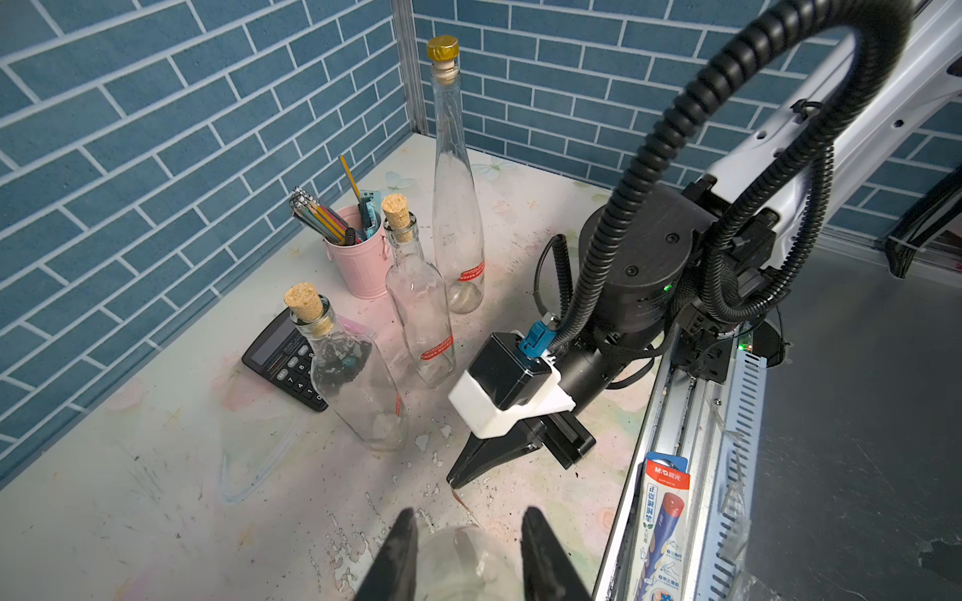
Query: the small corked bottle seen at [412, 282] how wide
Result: 6.0 centimeters
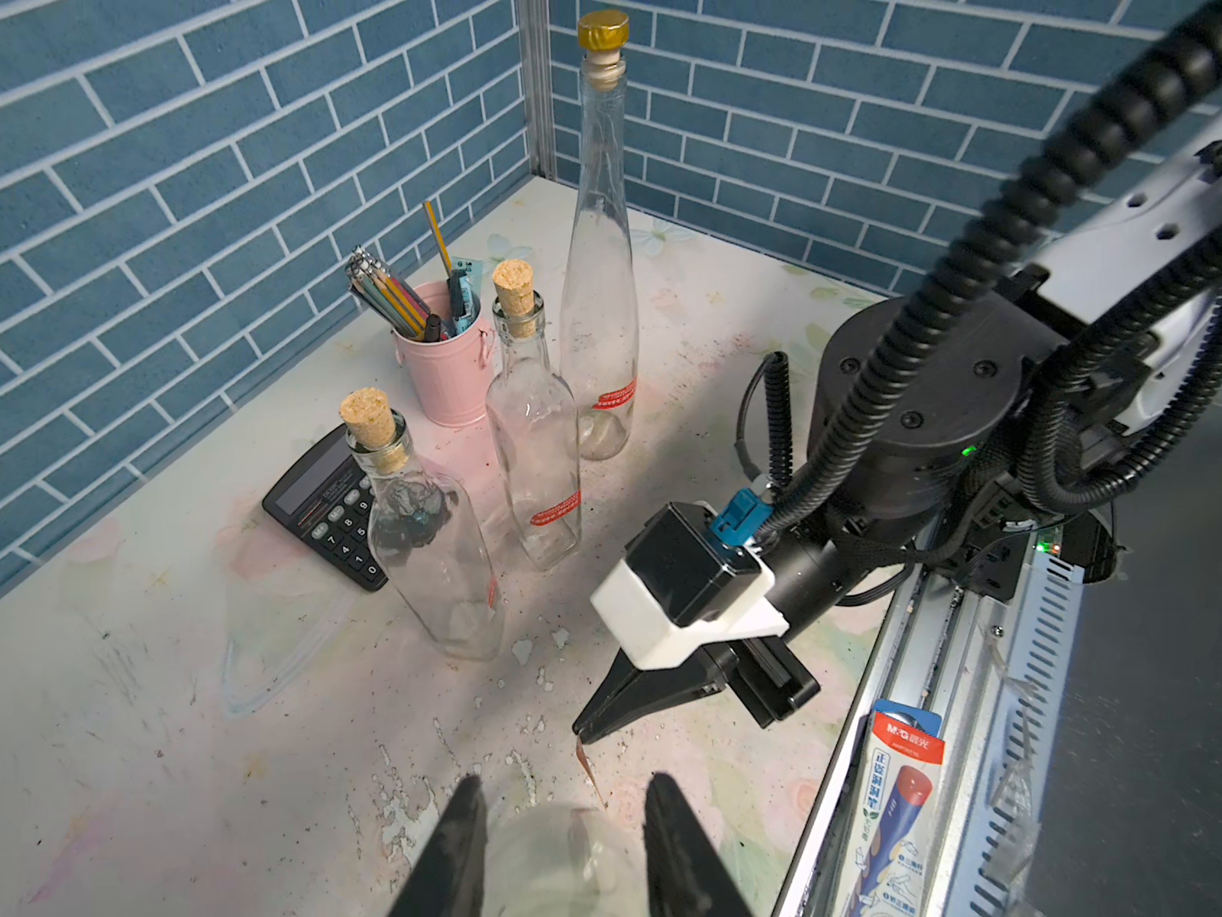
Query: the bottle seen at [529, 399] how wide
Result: 6.1 centimeters
